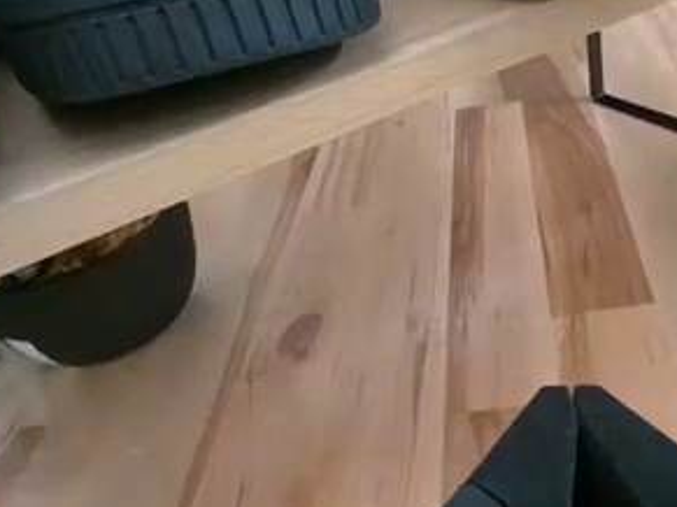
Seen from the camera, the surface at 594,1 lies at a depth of 183 mm.
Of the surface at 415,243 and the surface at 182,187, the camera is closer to the surface at 182,187.
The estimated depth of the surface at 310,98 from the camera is 162 mm.
